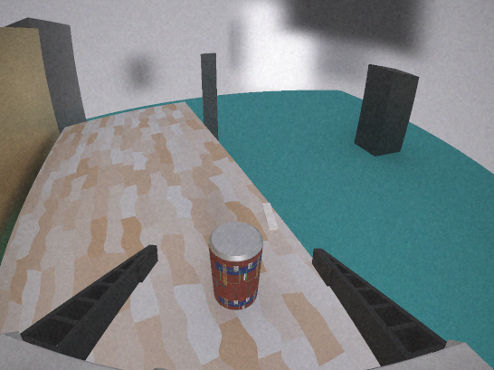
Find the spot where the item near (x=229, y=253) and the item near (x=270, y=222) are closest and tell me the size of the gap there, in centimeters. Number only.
12.2
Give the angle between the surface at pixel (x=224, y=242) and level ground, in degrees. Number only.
0
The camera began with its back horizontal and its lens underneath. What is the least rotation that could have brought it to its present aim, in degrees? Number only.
56
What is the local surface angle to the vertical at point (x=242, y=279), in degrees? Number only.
0
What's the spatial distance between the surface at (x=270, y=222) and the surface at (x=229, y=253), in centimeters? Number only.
23.2
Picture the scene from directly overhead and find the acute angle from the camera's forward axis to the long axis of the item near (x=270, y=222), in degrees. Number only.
9
